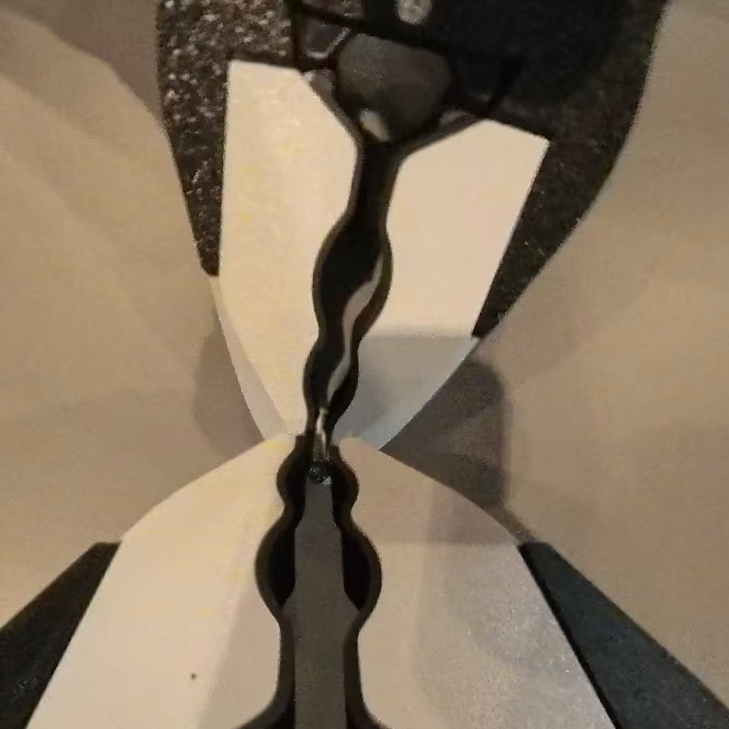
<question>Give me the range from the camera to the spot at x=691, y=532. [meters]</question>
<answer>Maybe 0.193 m.</answer>
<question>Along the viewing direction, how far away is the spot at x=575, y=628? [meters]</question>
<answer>I'd say 0.077 m.</answer>
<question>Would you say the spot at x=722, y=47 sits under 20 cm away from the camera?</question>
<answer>No</answer>
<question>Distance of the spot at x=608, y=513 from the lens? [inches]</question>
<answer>The spot at x=608, y=513 sits about 7.5 in away.</answer>
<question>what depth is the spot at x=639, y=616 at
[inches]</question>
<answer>About 7.1 in from the camera.</answer>
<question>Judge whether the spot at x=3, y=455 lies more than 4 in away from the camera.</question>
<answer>Yes</answer>
